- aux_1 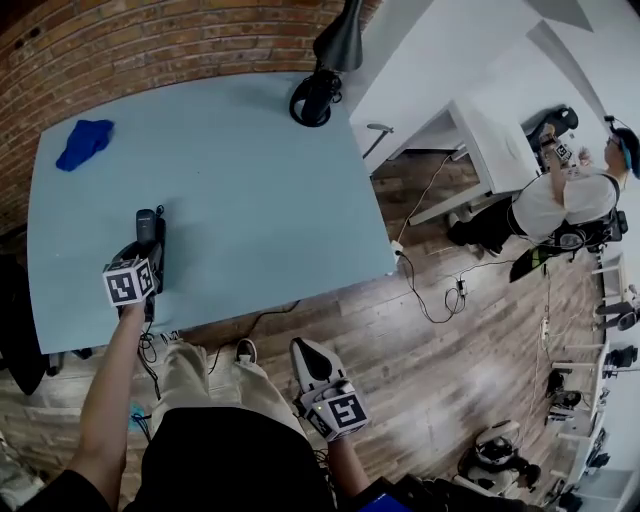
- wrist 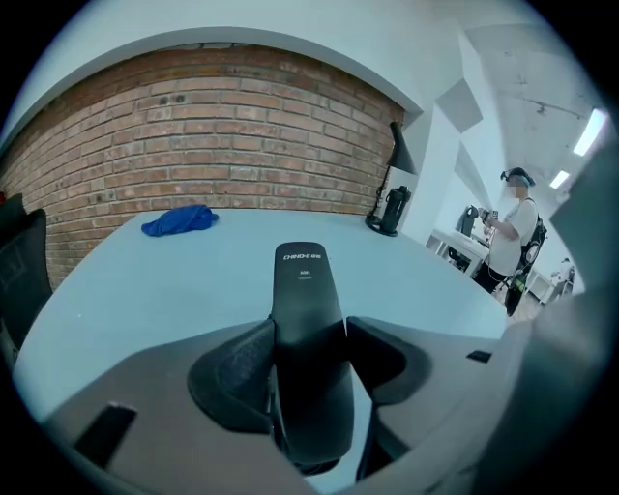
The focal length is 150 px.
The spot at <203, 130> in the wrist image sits 15 inches from the camera.
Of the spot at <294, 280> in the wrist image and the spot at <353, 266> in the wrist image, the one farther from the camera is the spot at <353, 266> in the wrist image.
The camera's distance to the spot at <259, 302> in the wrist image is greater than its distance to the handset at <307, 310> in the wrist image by 5 inches.
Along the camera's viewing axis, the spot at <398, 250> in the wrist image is 19 inches out.
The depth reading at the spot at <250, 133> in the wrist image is 18 inches.
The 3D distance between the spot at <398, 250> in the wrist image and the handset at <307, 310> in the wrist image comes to 20 inches.
